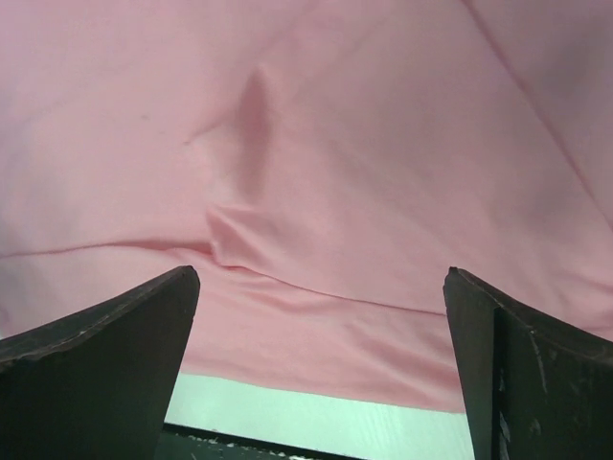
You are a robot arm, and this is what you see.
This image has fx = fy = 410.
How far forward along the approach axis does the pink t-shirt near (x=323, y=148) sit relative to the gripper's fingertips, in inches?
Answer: About 2.8 inches.
